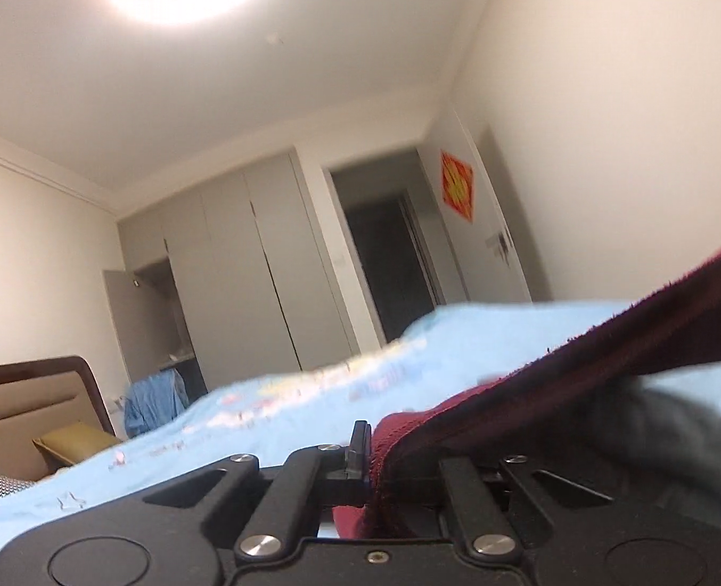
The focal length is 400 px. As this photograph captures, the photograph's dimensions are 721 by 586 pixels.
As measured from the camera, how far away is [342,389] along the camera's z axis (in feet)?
3.770

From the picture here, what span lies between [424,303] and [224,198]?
8.829ft

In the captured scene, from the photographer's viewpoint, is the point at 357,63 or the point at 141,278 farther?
the point at 141,278

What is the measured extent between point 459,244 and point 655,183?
1.800 metres

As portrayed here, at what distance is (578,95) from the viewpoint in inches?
66.38

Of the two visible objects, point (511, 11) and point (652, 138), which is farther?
point (511, 11)

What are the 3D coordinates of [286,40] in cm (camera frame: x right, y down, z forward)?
(-50.8, -170.5, 223.8)

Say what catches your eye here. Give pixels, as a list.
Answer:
- light blue bedsheet (278, 421)

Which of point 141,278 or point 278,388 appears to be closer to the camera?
point 278,388

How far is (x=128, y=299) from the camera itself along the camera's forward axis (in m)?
3.078

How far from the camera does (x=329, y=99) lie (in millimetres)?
3125

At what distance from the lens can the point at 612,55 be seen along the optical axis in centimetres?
131.6

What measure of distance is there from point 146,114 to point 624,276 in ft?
10.840

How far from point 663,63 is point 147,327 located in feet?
13.189

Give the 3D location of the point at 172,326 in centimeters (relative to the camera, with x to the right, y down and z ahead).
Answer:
(-189.1, 30.1, 367.3)

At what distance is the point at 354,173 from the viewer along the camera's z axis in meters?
3.892

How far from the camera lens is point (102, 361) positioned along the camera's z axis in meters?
2.473

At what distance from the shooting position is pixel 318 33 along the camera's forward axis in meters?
2.268
